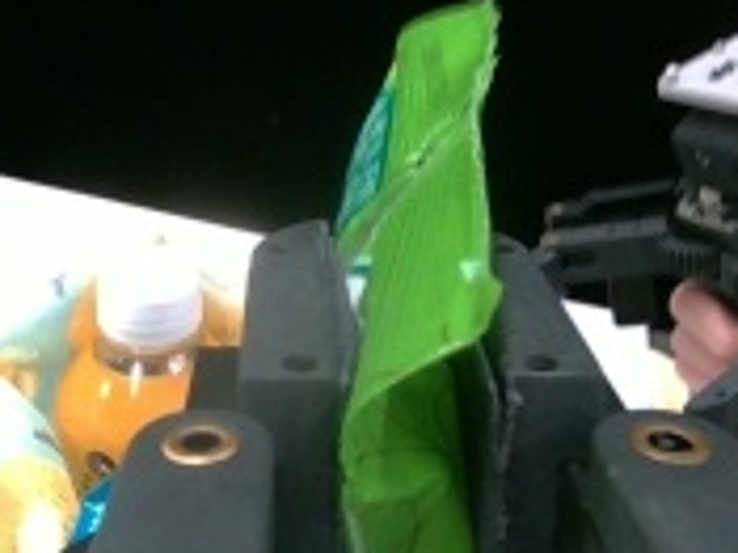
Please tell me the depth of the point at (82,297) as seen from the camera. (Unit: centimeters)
about 26.4 cm
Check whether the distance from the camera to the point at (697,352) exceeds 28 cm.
yes
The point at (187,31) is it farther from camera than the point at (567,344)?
yes
